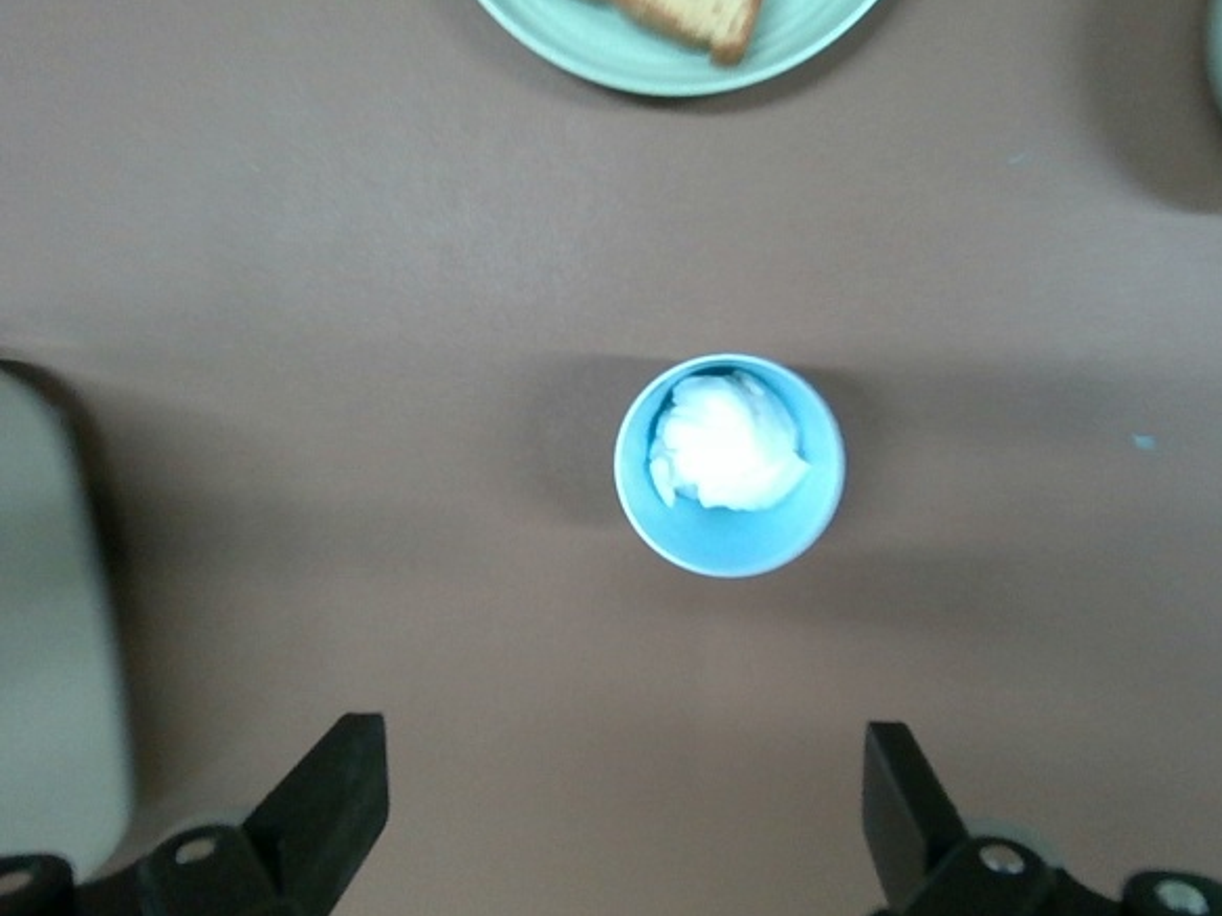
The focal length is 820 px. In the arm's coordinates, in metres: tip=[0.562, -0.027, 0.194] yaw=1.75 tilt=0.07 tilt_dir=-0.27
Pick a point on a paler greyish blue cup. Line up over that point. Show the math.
Paler greyish blue cup: pixel (709, 541)
Spot straight below the gripper: (668, 528)
Offset right in the picture ≈ 0.018 m
Offset up in the picture ≈ 0.008 m
Picture right, in the arm's axes = (cos(yaw), sin(yaw)) = (cos(1.75), sin(1.75)) = (-0.178, 0.984)
Picture up, in the arm's axes = (-sin(yaw), cos(yaw)) = (-0.984, -0.178)
Move = offset right × picture right + offset up × picture up = 0.018 × (-0.178, 0.984) + 0.008 × (-0.984, -0.178) = (-0.011, 0.016) m
Target = tip + move = (0.562, -0.027) + (-0.011, 0.016) = (0.551, -0.011) m
Length of the move = √((-0.011)² + 0.016²) = 0.019 m
Lined up already (within 0.02 m)? 0.019 < 0.02, so yes
